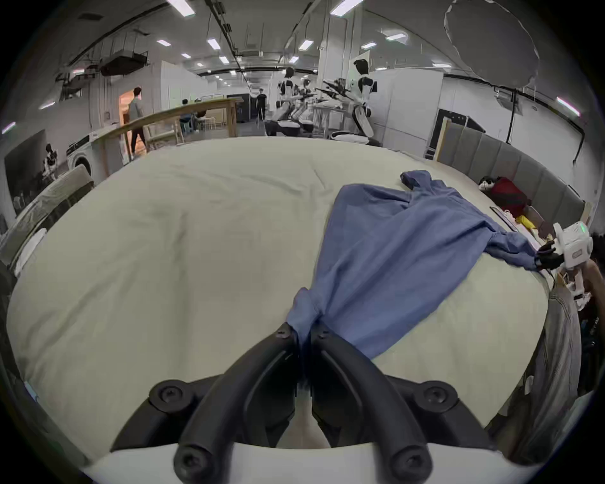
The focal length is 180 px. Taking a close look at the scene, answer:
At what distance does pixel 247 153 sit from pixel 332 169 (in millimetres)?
298

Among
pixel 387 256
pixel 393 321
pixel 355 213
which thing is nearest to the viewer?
pixel 393 321

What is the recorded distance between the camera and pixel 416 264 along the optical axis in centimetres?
18.1

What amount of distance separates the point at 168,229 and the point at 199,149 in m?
0.63

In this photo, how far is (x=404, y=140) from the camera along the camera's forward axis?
2454 millimetres

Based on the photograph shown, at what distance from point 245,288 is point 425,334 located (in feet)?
0.56

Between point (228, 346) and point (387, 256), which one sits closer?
point (228, 346)

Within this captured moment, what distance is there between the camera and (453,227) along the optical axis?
0.22 meters

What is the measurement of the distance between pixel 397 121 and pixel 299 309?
356.8cm

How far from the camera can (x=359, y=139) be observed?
2.19 m

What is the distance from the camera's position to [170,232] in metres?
0.20

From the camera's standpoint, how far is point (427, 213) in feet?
0.74

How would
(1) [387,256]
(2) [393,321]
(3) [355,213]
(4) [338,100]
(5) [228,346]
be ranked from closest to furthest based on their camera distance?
(5) [228,346] < (2) [393,321] < (1) [387,256] < (3) [355,213] < (4) [338,100]

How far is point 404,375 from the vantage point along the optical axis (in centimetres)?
10.3

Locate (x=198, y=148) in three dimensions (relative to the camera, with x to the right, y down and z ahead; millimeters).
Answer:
(-457, -414, 647)

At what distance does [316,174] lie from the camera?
1.287 feet

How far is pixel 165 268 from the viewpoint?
15.4cm

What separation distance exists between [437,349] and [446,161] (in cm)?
142.9

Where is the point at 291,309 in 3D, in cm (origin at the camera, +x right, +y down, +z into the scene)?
(-0.9, 5.3, 13.5)

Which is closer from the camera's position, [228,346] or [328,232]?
[228,346]

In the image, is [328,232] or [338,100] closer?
[328,232]

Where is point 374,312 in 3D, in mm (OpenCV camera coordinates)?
(63, 61, 143)

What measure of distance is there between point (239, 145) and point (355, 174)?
507 millimetres
